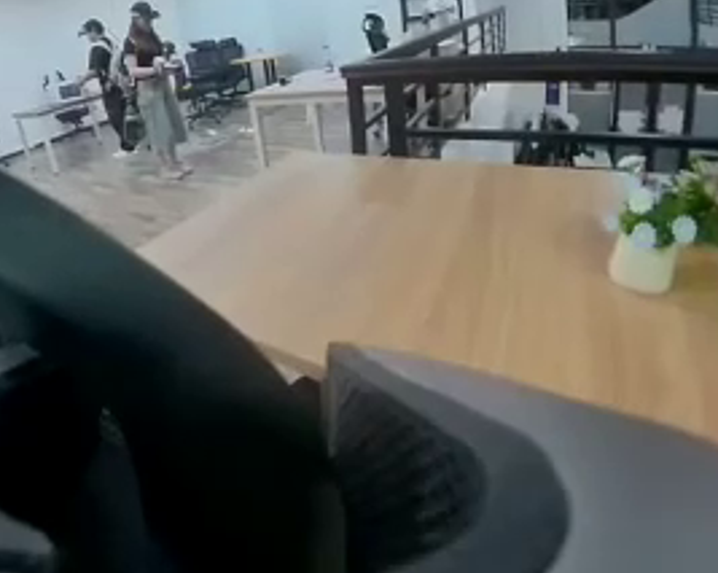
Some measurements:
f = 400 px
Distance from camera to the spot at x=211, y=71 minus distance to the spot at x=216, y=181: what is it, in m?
1.8 meters
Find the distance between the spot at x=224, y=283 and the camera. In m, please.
0.8 meters
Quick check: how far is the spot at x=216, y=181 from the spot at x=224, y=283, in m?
2.9 meters
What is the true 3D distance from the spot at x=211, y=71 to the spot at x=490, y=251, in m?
5.8 meters
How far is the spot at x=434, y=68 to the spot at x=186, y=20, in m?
6.0 meters
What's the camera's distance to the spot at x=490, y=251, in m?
0.9 meters
